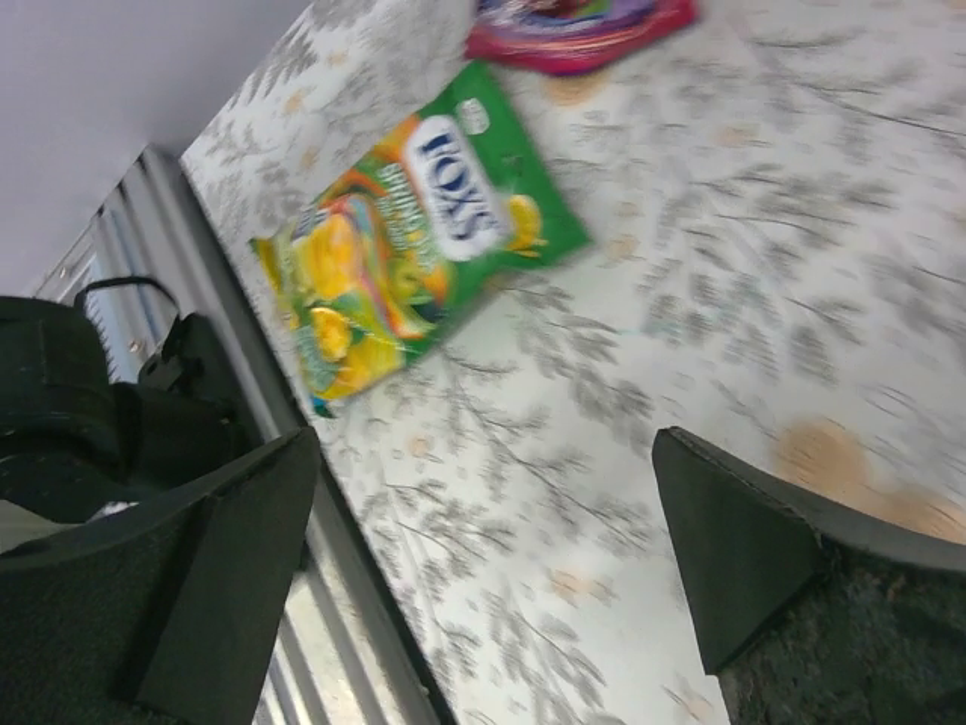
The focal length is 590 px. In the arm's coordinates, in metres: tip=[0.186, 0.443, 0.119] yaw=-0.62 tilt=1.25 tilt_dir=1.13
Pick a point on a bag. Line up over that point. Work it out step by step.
Bag: at (455, 203)
Spot straight below the gripper: (617, 491)
Error right in the image ≈ -0.063 m
Error up in the image ≈ 0.140 m
Image right, in the arm's axes = (cos(yaw), sin(yaw)) = (cos(-0.62), sin(-0.62)) = (0.814, -0.581)
Image up, in the arm's axes = (-sin(yaw), cos(yaw)) = (0.581, 0.814)
Move = error right · image right + error up · image up = -0.063 · (0.814, -0.581) + 0.140 · (0.581, 0.814) = (0.030, 0.151) m
Goal = tip + move = (0.186, 0.443) + (0.030, 0.151) = (0.216, 0.594) m
Distance to move = √(0.030² + 0.151²) = 0.154 m
Lined up to begin with (within 0.02 m)? 0.154 ≥ 0.02, so no
